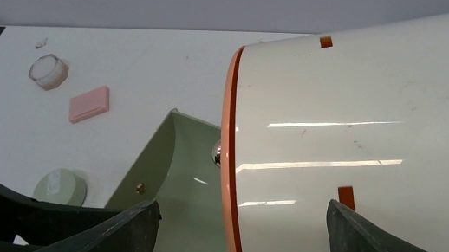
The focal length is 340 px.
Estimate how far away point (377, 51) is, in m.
0.198
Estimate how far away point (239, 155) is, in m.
0.184
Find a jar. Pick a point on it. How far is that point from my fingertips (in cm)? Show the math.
Where the fingertips would meet: at (242, 210), depth: about 14.9 cm
Jar: at (49, 71), depth: about 63.7 cm
Ahead = object depth - fingertip depth = 63.7 - 14.9 = 48.8 cm
Right of the fingertips: about -38.7 cm
Down from the fingertips: about -20.8 cm
Total distance = sqrt(ahead^2 + right^2 + down^2) = sqrt(48.8^2 + (-38.7)^2 + (-20.8)^2) = 65.7 cm
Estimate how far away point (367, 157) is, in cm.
17.1
